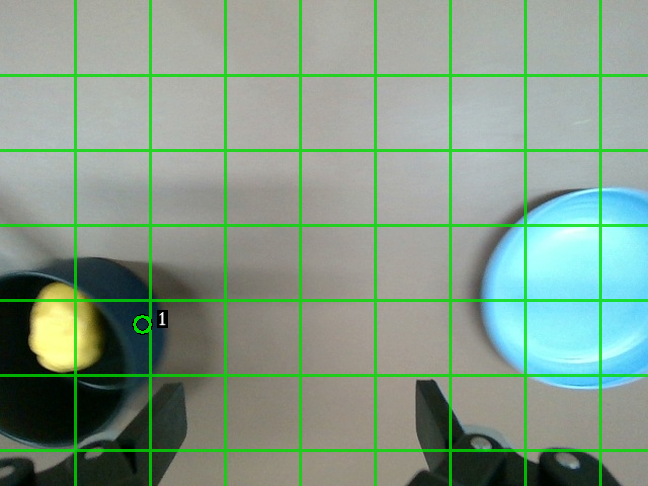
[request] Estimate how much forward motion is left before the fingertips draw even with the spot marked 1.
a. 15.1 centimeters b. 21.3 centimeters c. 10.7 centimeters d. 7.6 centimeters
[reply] b
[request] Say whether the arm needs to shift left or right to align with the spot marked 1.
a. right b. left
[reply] b
